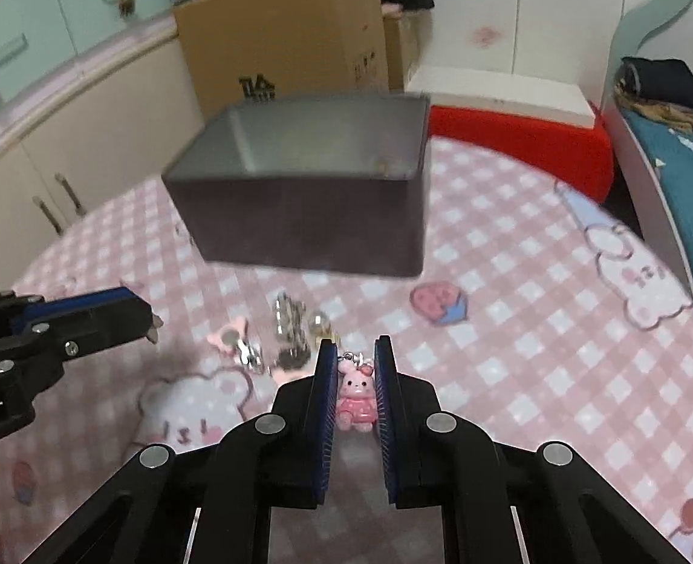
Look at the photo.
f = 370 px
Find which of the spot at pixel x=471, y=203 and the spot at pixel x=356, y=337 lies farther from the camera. the spot at pixel x=471, y=203
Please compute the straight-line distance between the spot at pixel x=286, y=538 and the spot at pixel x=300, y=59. 84.4 centimeters
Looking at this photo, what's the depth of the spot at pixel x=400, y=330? 18.6 centimeters
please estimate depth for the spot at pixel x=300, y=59 71.9 centimeters
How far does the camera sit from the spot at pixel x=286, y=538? 12.7 centimeters
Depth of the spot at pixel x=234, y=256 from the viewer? 22.5 centimeters
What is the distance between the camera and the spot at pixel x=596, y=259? 19.4 centimeters
